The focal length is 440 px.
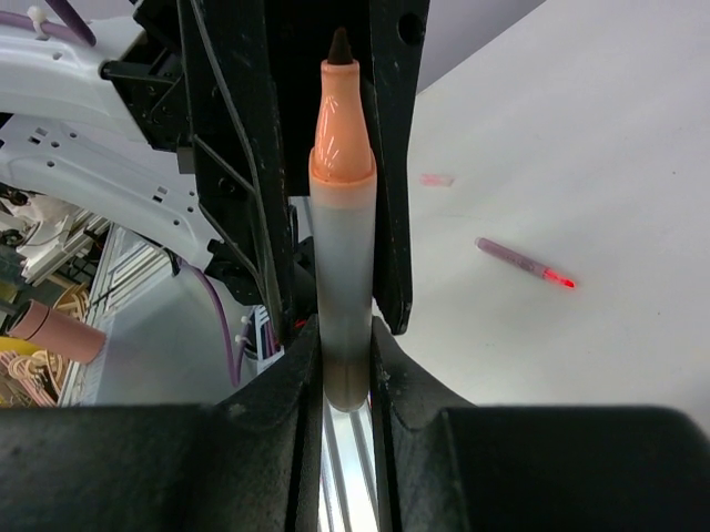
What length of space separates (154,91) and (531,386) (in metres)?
0.33

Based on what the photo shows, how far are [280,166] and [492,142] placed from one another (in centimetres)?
45.5

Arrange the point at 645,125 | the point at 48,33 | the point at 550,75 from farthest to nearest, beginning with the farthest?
1. the point at 550,75
2. the point at 645,125
3. the point at 48,33

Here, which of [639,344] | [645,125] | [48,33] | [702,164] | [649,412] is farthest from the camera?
[645,125]

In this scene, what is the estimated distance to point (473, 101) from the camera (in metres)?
0.56

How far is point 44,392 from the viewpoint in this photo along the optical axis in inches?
51.19

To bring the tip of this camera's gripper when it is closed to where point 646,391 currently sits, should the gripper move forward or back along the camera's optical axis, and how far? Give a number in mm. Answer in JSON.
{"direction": "forward", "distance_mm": 141}

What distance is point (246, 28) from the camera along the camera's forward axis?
10.7 centimetres

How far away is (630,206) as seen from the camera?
36.7cm

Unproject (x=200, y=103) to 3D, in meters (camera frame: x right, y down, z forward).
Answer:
(-0.046, -0.050, 0.131)

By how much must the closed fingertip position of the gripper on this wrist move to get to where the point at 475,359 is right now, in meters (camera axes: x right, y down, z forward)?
(0.107, 0.059, 0.223)

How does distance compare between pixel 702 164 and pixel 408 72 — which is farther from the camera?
pixel 702 164

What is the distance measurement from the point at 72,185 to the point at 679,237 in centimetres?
49.7

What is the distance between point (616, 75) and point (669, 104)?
0.251ft

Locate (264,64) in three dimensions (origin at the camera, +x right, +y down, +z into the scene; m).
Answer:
(-0.022, -0.050, 0.107)

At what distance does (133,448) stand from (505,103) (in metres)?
0.57

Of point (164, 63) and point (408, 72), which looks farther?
point (164, 63)

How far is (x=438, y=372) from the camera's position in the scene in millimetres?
385

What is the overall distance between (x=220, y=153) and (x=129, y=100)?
6.18 inches

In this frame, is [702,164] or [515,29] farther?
[515,29]

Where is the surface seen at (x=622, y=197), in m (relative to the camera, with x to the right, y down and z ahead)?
(0.236, -0.061, 0.375)

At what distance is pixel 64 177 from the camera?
36.5 cm

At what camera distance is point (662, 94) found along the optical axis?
16.07 inches

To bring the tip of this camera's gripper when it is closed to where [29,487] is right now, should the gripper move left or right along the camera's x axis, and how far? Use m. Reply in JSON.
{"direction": "left", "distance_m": 0.022}

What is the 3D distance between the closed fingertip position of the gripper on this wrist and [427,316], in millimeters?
287

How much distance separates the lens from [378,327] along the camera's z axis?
0.13 m

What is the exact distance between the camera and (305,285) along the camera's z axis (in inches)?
19.90
